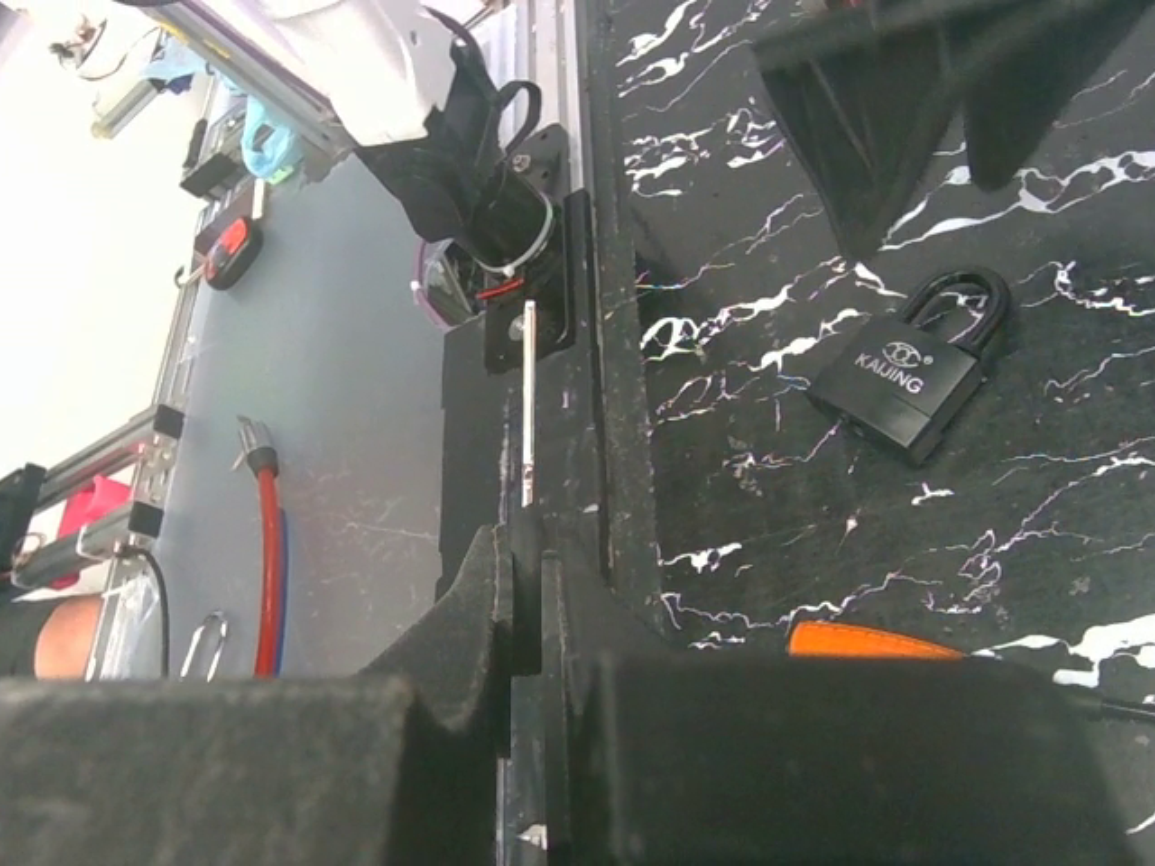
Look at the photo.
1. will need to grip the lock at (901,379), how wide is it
roughly 5.1 cm
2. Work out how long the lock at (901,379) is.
roughly 9.1 cm
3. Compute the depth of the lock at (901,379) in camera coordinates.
roughly 32.5 cm
